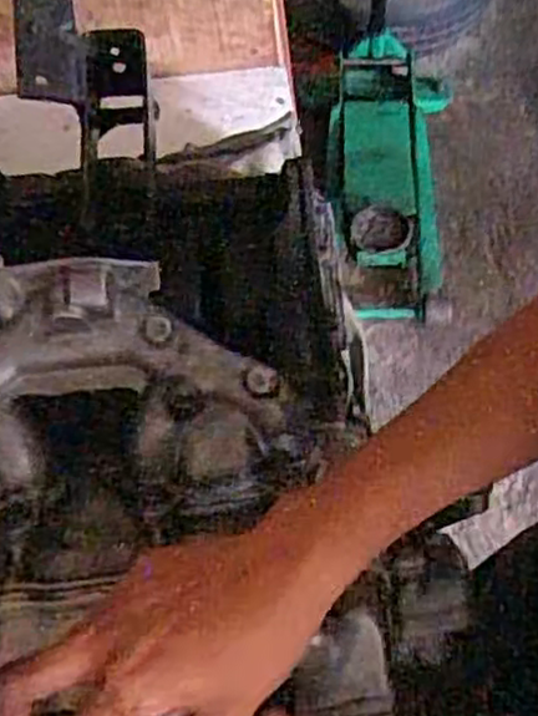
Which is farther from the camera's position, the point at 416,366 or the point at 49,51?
the point at 416,366

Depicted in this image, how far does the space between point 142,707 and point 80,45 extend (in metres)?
0.489

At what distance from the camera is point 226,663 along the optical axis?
0.380 m

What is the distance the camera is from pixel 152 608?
0.392 meters

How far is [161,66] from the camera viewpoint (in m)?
0.993

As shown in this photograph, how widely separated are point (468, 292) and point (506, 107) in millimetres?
586

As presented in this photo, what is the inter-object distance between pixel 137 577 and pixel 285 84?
2.404 ft

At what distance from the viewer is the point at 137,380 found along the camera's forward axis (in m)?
0.485

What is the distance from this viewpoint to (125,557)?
486 mm

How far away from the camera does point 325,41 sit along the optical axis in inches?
76.74

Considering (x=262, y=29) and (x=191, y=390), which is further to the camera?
(x=262, y=29)

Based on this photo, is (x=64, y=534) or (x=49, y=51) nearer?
(x=64, y=534)

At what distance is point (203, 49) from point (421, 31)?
0.975m

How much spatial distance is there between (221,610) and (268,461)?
0.108 m

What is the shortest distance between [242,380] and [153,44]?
0.629 meters

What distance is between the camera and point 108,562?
48.6 cm

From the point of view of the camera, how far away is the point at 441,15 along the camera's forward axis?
1890 mm

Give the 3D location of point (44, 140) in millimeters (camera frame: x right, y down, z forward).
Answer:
(-279, -273, 1076)

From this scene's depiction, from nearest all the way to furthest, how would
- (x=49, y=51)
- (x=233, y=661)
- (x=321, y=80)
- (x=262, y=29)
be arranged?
(x=233, y=661) → (x=49, y=51) → (x=262, y=29) → (x=321, y=80)

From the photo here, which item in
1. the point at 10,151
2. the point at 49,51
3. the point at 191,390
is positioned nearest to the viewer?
the point at 191,390

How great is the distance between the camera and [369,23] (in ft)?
6.420

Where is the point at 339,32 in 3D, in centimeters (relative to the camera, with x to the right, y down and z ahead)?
(16.4, -76.6, 193.9)

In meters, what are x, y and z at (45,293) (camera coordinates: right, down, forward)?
(-0.119, -0.036, 0.472)
